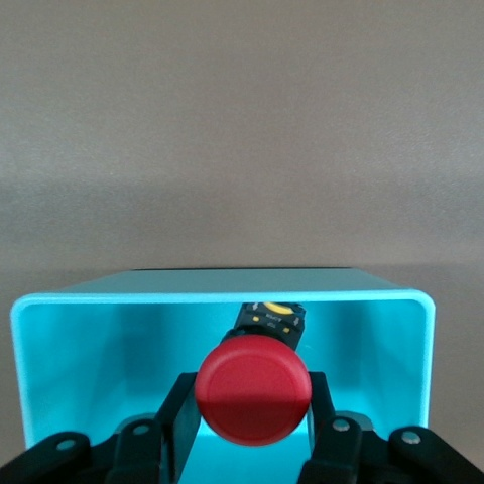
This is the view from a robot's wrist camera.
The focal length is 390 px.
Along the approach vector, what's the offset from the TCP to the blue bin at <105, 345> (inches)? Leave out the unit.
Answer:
1.1
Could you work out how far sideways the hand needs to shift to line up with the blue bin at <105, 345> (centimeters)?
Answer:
7.4 to the left
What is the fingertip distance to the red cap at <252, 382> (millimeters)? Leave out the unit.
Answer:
35
